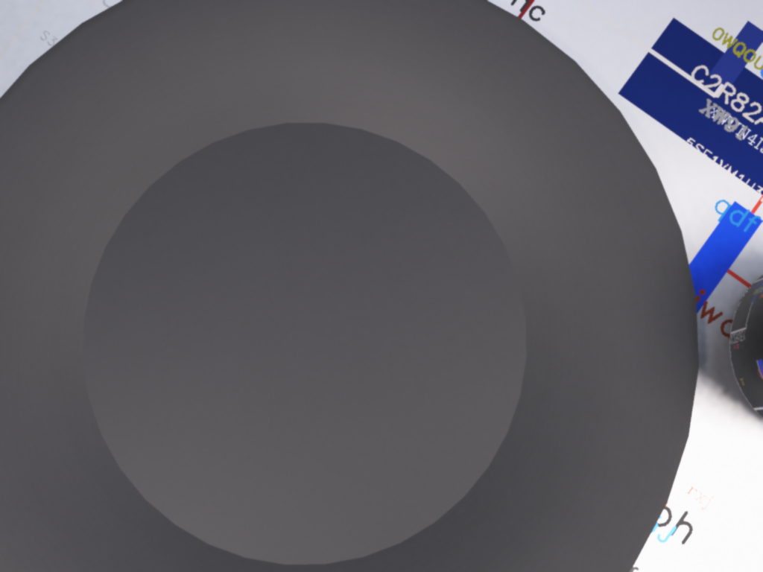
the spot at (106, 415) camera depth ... 44.5 cm
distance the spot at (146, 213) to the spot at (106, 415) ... 7.2 cm
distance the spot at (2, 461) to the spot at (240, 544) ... 8.5 cm
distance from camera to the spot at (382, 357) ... 44.8 cm
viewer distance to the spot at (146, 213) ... 45.4 cm
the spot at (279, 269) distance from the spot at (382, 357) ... 4.8 cm
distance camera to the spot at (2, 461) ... 43.5 cm
